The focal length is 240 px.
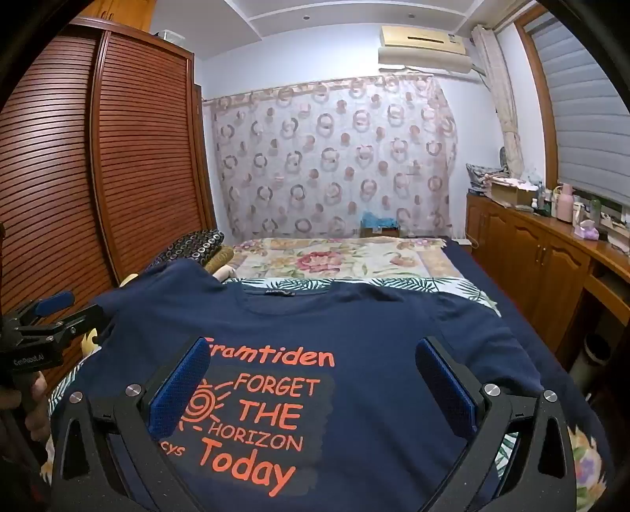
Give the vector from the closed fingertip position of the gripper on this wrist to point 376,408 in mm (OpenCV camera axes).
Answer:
(60, 103, 78)

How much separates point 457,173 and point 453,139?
31.8cm

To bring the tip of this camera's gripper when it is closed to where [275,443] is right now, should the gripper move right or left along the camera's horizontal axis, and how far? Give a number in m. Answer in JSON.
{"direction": "left", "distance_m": 0.037}

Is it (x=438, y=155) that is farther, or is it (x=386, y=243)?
(x=438, y=155)

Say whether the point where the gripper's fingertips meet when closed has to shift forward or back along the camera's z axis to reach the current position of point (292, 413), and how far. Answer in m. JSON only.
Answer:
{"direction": "forward", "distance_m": 0.083}

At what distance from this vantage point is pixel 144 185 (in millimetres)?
857

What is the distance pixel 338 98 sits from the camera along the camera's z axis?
1734 mm

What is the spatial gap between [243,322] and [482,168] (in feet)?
7.463

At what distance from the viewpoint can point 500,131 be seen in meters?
1.535

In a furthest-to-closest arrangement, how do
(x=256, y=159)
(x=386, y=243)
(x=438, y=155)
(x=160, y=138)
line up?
(x=256, y=159) > (x=438, y=155) > (x=386, y=243) > (x=160, y=138)

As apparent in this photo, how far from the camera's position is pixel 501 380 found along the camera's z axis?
0.639ft

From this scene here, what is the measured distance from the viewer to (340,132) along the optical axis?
1863 mm

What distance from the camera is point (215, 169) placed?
6.954 ft

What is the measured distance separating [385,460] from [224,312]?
326 mm

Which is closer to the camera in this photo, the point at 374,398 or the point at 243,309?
the point at 374,398

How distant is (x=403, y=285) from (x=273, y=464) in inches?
14.60

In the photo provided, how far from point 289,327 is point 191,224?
1.150 m

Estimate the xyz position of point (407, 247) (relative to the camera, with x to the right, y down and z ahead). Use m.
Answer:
(0.542, -0.112, 1.349)

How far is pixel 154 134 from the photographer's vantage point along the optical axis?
85.0 cm

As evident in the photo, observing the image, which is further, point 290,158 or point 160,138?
point 290,158

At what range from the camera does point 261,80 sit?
1.736 metres

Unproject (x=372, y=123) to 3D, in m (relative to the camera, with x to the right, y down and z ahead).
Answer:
(0.493, -1.224, 1.785)

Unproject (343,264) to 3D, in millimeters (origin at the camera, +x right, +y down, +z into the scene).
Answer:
(149, -14, 1231)

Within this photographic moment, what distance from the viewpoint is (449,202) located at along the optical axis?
192.1cm

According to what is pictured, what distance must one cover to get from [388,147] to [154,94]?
1784 mm

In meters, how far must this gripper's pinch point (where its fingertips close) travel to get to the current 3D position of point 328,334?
0.208

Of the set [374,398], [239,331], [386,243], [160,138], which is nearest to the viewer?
[374,398]
